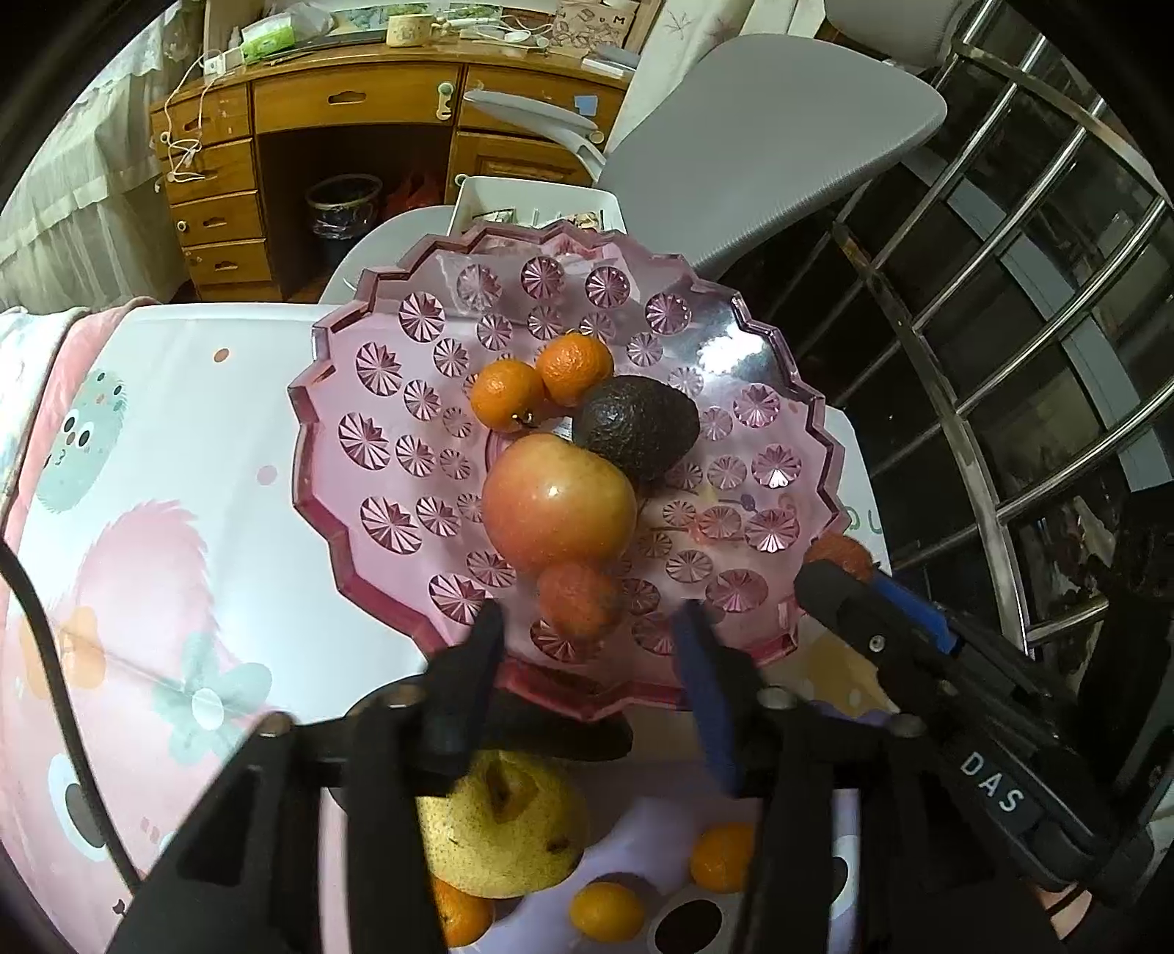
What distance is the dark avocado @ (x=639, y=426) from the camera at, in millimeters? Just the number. 215
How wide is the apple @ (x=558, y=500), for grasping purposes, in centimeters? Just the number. 6
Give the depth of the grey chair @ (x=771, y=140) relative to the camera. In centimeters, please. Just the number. 30
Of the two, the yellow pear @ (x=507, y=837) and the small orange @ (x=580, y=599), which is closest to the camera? yellow pear
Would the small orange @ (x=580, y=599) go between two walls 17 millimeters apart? No
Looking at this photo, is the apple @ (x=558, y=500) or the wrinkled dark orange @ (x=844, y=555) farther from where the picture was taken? apple
